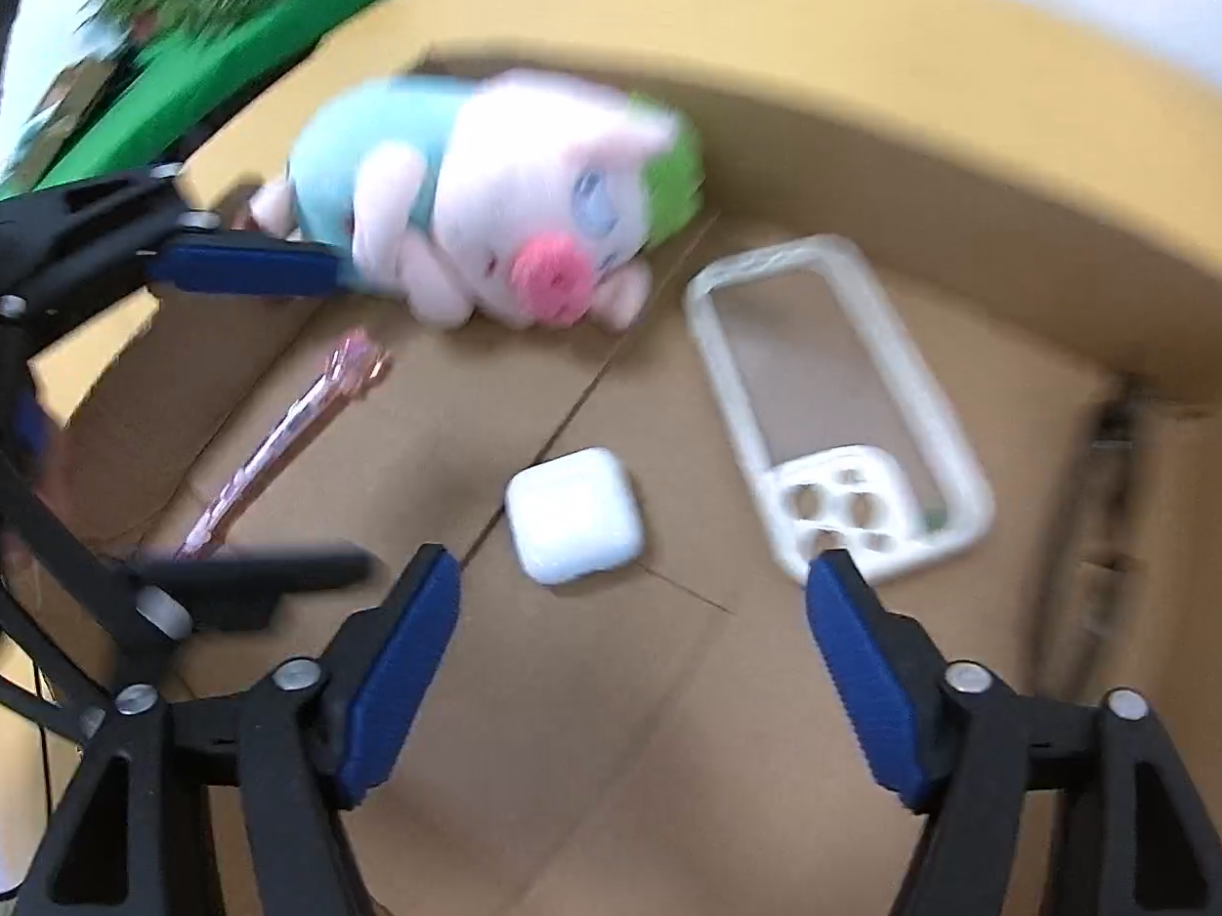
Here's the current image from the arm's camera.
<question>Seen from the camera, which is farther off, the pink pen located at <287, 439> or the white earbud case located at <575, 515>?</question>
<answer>The pink pen</answer>
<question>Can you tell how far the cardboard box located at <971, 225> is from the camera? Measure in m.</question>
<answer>Roughly 0.229 m</answer>
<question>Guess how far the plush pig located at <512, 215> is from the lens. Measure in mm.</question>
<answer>Roughly 226 mm</answer>
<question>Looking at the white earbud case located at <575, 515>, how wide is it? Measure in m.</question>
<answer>Roughly 0.047 m</answer>
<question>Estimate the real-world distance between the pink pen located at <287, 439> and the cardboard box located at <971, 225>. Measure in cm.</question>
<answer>Roughly 33.2 cm</answer>
